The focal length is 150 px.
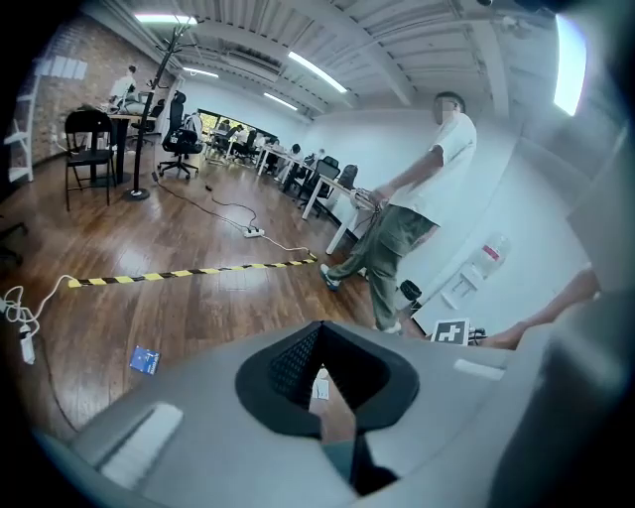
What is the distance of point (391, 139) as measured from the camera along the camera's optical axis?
207.6cm

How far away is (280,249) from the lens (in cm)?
141.0

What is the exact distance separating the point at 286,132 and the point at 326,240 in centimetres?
501.8

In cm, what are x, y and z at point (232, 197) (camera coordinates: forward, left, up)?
(181.3, 116.3, 71.3)

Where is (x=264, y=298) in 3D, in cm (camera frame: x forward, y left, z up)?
(89.5, 34.2, -30.4)

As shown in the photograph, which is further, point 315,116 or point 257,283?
point 315,116

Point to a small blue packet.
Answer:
(145, 358)

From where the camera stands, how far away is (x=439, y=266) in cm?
138.3

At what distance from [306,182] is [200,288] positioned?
292.9 cm

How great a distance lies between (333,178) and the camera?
285.1cm

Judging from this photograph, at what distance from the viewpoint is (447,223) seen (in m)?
1.336

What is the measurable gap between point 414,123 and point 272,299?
312.7cm

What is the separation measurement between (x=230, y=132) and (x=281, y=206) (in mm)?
2597

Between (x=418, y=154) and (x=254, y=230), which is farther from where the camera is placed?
(x=418, y=154)

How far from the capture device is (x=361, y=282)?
164.2 cm

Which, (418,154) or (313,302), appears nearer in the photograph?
(313,302)

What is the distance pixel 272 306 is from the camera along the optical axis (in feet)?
2.878

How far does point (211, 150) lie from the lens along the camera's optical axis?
3658 mm
